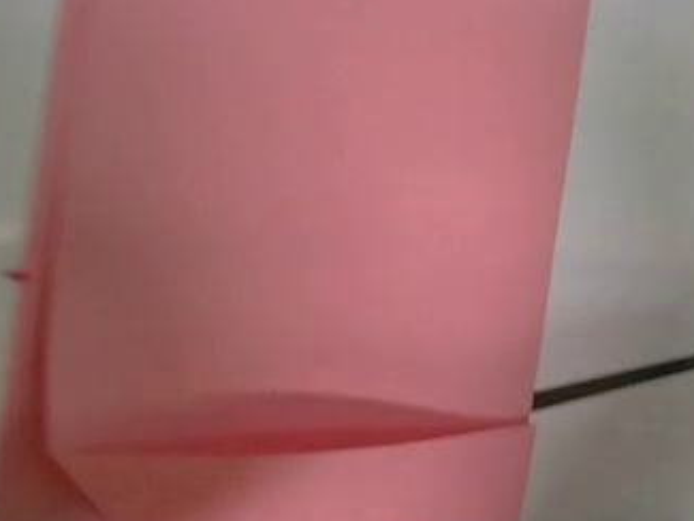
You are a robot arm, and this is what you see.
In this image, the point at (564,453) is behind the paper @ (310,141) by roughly 50 millimeters.
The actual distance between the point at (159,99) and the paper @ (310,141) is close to 23 millimeters.
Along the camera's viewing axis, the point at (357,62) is 120 millimeters out.
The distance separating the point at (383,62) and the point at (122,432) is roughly 62 millimeters.
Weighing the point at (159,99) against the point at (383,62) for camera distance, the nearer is the point at (159,99).
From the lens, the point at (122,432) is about 102 millimeters away.
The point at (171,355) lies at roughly 105 millimeters from the camera.
